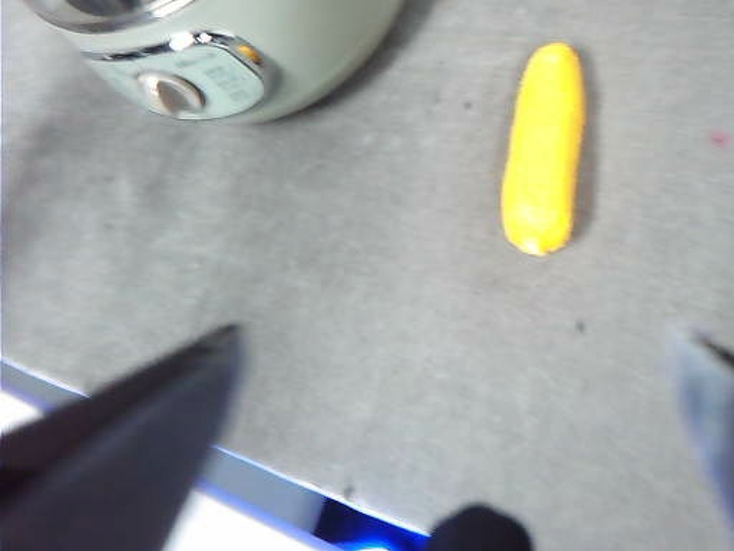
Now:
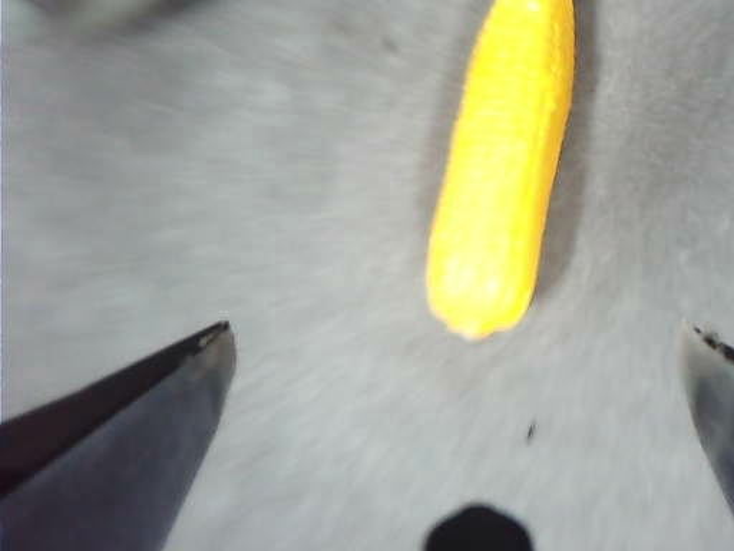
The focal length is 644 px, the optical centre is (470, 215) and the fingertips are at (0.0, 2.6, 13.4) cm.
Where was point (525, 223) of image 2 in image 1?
[561, 174]
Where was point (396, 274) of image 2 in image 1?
[481, 239]
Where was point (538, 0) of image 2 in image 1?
[556, 56]
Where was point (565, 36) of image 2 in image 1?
[575, 74]
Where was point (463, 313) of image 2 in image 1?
[527, 233]
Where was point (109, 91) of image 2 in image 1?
[288, 157]
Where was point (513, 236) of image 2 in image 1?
[556, 180]
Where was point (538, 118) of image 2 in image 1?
[563, 115]
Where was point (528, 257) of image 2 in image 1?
[565, 195]
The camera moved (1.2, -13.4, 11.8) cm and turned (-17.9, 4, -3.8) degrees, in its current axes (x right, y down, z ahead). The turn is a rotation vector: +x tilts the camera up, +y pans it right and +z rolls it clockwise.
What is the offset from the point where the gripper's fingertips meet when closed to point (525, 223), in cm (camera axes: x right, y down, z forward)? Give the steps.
In image 1: (561, 174)
Lens distortion: small
Corrected for the turn = (561, 174) rotated by (17.9, -4, 3.8) degrees = (530, -33)
Disparity in y = -33 − 223 = -256 px
Pixels from centre = -33 − 215 = -248 px
Depth = (focal length × move down − pixels from centre × move ahead) / disparity = (644 × (-13.4) − (-248) × 11.8) / (-256) = (-8629.6 − (-2926.4)) / (-256) = -5703.2 / (-256) = 22.3 cm
Right of the camera = (x − centre x) × depth / focal length = (525 − 470) × 22.3 / 644 = 1.9 cm
Down from the camera = (y − centre y) × depth / focal length = (223 − 215) × 22.3 / 644 = 0.3 cm
From the fingertips = (right, down, depth) − fingertips = (1.9, 0.3, 22.3) − (0.0, 2.6, 13.4) = (1.9, -2.3, 8.9) cm
Between the fingers? no
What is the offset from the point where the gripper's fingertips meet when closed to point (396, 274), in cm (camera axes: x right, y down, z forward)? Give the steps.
In image 1: (481, 239)
Lens distortion: small
Corrected for the turn = (481, 239) rotated by (17.9, -4, 3.8) degrees = (440, 32)
Disparity in y = 32 − 274 = -242 px
Pixels from centre = 32 − 215 = -183 px
Depth = (focal length × move down − pixels from centre × move ahead) / disparity = (644 × (-13.4) − (-183) × 11.8) / (-242) = (-8629.6 − (-2159.4)) / (-242) = -6470.2 / (-242) = 26.7 cm
Right of the camera = (x − centre x) × depth / focal length = (396 − 470) × 26.7 / 644 = -3.1 cm
Down from the camera = (y − centre y) × depth / focal length = (274 − 215) × 26.7 / 644 = 2.4 cm
From the fingertips = (right, down, depth) − fingertips = (-3.1, 2.4, 26.7) − (0.0, 2.6, 13.4) = (-3.1, -0.2, 13.3) cm
Between the fingers? no
